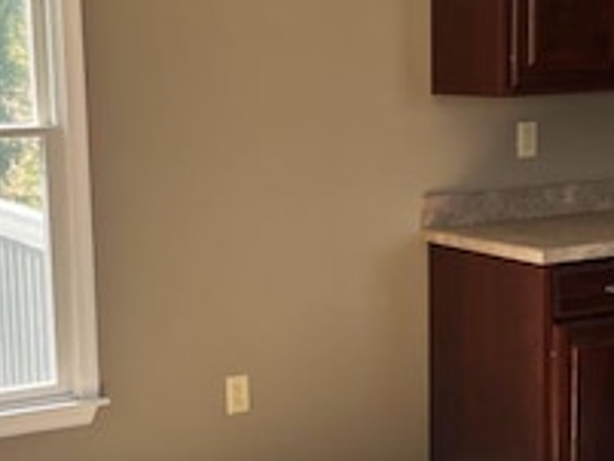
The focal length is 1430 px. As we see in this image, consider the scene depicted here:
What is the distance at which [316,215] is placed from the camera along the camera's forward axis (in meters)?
4.35

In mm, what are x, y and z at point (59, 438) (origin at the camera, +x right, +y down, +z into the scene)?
(-701, 588, 4009)

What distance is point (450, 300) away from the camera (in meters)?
4.49

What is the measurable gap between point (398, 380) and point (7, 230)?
4.49 feet

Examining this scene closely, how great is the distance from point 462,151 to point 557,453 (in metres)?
1.04

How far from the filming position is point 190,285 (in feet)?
13.7

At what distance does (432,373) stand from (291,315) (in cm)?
56

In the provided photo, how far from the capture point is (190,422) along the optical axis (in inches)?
166

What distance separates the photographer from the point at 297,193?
430cm

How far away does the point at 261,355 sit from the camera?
4308 millimetres

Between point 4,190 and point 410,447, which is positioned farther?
point 410,447

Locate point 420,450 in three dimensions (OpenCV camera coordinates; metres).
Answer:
(0.37, 0.72, 4.63)

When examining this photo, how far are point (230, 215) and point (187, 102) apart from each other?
36 cm

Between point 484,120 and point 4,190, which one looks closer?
point 4,190

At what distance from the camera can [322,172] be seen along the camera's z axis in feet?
14.2

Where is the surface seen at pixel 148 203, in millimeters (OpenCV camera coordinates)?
(-451, -76, 4067)

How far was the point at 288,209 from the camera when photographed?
4296 mm

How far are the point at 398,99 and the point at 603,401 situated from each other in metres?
1.12

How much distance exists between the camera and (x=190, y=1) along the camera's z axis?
160 inches

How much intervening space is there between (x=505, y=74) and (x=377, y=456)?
1275 mm
